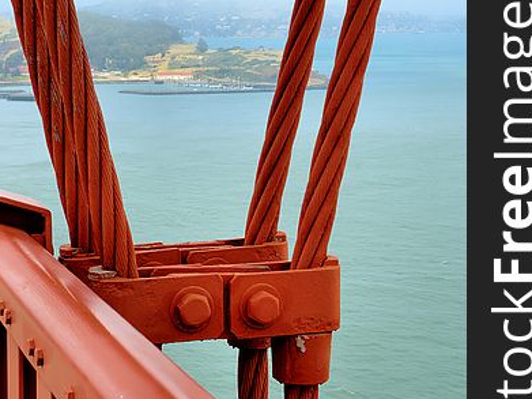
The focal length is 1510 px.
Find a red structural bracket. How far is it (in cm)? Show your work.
Pixel: (219, 294)
Edges: (61, 259), (339, 302)
Size in pixels = √((339 - 61)² + (302 - 259)²) = 281 px
Real size ≈ 58.0 cm
Depth = focal length × real size / size in pixels = 1510 × 58.0 / 281 = 311.7 cm
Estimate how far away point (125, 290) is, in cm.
297.8
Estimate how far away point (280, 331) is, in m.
3.151
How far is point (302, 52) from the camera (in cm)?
337.9
